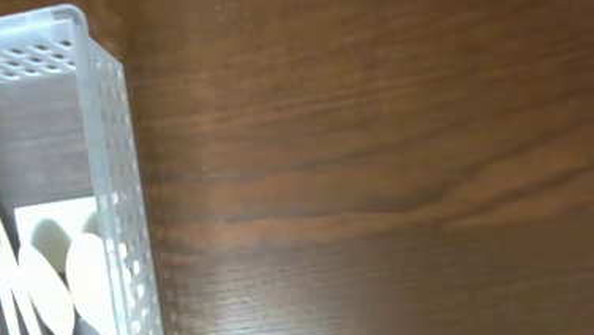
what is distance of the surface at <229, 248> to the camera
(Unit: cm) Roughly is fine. It's about 31 cm away.
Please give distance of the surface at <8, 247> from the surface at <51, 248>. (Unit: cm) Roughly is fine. They're about 3 cm apart.
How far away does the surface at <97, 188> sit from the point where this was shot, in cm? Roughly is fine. Roughly 21 cm from the viewpoint.
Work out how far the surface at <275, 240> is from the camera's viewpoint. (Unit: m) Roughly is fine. Roughly 0.31 m.
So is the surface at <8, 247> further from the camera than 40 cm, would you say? Nope.
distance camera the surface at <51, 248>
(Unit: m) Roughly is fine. 0.30 m, roughly.
